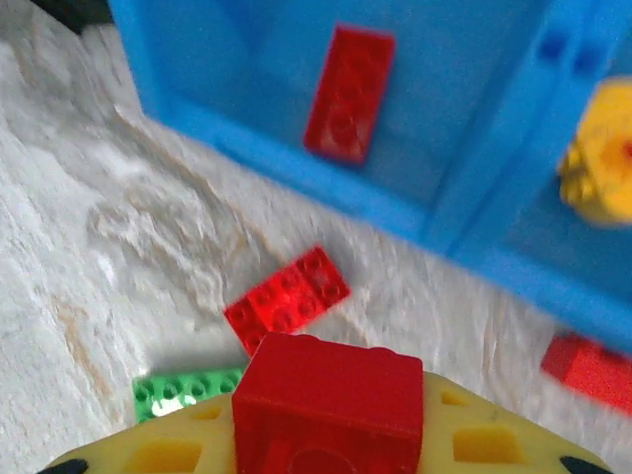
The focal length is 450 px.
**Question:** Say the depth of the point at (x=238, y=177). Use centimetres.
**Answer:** 25.8 cm

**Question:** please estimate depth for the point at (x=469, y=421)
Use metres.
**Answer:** 0.072 m

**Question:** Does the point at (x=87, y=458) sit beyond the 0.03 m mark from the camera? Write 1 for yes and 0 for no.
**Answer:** 1

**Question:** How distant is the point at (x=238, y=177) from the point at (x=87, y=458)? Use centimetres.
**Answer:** 20.6 cm

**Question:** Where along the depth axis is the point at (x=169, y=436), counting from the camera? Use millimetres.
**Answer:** 70 mm

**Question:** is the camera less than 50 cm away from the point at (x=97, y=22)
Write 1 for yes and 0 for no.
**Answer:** 1

